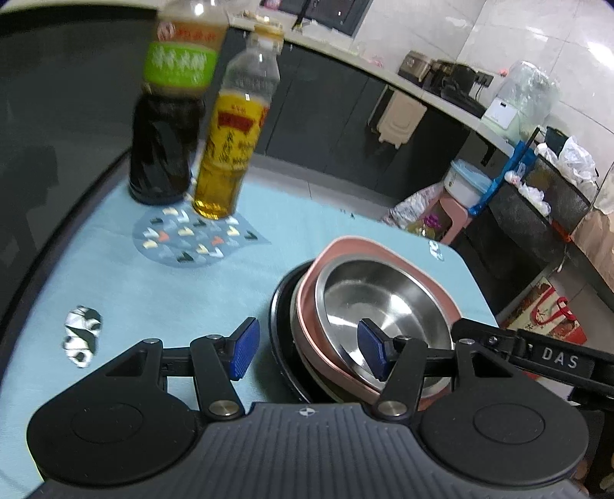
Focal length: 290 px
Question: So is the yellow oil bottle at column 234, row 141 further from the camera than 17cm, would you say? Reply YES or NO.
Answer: YES

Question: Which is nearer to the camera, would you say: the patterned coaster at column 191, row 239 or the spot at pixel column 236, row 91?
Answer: Should be the spot at pixel column 236, row 91.

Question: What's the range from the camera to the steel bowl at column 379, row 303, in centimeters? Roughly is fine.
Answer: I'd say 22cm.

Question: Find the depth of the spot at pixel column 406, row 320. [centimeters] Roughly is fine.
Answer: Somewhere near 22cm.

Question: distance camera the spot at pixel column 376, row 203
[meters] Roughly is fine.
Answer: 1.79m from the camera.

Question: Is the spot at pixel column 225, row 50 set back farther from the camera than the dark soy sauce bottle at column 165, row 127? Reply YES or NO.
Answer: YES

